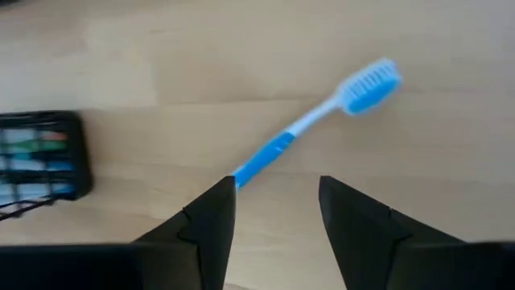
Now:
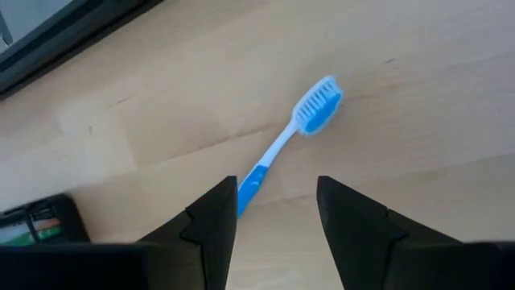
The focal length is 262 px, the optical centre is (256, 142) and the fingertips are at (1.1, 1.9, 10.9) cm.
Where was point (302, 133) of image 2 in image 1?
[345, 111]
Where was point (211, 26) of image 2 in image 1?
out of view
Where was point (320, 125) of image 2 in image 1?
[366, 107]
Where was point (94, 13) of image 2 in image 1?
out of view
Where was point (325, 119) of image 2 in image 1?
[373, 102]
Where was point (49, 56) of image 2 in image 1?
out of view
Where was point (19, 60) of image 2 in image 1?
out of view
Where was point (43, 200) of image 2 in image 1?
[51, 113]
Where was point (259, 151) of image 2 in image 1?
[291, 118]
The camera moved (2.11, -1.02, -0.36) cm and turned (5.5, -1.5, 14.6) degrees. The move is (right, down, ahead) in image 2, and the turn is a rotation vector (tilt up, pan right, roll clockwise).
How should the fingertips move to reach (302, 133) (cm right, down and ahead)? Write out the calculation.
Same point in image 1: (345, 111)
Lens distortion: small
With the camera's turn undone = (345, 111) rotated by (-5.5, 1.5, -14.6) degrees = (344, 114)
Disparity in x = 344 - 302 = 42 px
Pixels from centre = 344 - 256 = 88 px
Depth = (focal length × move right - pixels from centre × move ahead) / disparity = (262 × 2.11 - 88 × (-0.36)) / 42 = (552.82 - (-31.68)) / 42 = 584.5 / 42 = 13.9 cm
Right of the camera = (x - centre x) × depth / focal length = (302 - 256) × 13.9 / 262 = 2.4 cm
Down from the camera = (y - centre y) × depth / focal length = (133 - 142) × 13.9 / 262 = -0.5 cm
From the fingertips = (right, down, depth) - fingertips = (2.4, -0.5, 13.9) - (1.1, 1.9, 10.9) = (1.3, -2.4, 3.0) cm
If I closed now, would that point be between the fingertips? no
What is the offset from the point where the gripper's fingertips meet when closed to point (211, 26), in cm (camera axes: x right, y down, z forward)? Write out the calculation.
Same point in image 1: out of view, so can't triangulate
Depth ≈ 15.9 cm
Right of the camera = (x - centre x) × depth / focal length = (211 - 256) × 15.9 / 262 = -2.7 cm
Down from the camera = (y - centre y) × depth / focal length = (26 - 142) × 15.9 / 262 = -7.0 cm
From the fingertips = (right, down, depth) - fingertips = (-2.7, -7.0, 15.9) - (1.1, 1.9, 10.9) = (-3.8, -8.9, 5.0) cm
If I closed now, would that point be between the fingertips? no
